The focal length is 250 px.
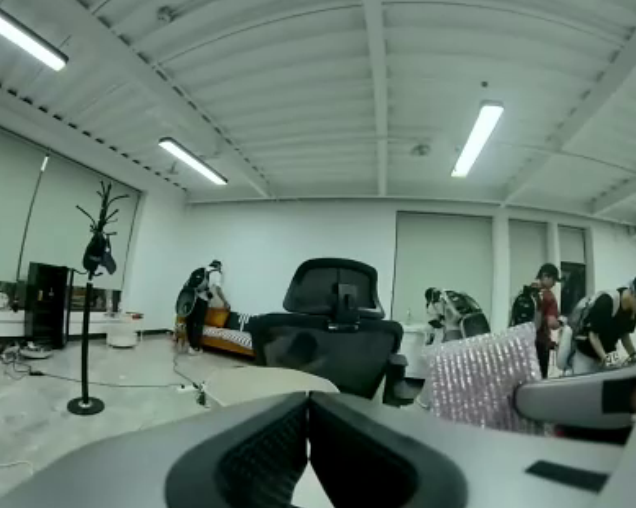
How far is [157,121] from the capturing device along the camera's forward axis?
2445 mm

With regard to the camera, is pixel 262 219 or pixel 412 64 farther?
pixel 262 219

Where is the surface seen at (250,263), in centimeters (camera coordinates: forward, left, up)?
(401.1, 111.8, -15.8)

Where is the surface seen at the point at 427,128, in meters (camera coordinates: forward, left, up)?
(2.338, -1.141, 1.323)

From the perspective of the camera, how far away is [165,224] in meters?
4.091

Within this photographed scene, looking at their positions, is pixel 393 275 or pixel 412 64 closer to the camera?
pixel 412 64

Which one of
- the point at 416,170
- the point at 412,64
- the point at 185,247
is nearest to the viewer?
the point at 412,64

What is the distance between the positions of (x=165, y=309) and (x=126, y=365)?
198.3cm

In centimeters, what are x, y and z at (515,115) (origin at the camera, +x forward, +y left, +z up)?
(184.0, -187.3, 134.5)

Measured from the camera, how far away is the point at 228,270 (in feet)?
13.354

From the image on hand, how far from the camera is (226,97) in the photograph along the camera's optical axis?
2126 millimetres

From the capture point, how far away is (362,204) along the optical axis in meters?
3.890

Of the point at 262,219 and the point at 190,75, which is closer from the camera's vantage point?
the point at 190,75

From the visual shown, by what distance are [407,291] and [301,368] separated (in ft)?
10.458

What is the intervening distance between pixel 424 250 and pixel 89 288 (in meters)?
4.020

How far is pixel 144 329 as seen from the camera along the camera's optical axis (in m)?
3.665

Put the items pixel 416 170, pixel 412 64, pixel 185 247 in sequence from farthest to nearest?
1. pixel 185 247
2. pixel 416 170
3. pixel 412 64

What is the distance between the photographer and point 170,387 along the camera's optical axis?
78.67 inches

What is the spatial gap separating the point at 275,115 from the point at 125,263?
11.169ft

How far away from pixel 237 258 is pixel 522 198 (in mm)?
4732

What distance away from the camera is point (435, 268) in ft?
11.756

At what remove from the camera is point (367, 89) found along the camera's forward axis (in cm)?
195.8

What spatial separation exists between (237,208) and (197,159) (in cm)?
162.2
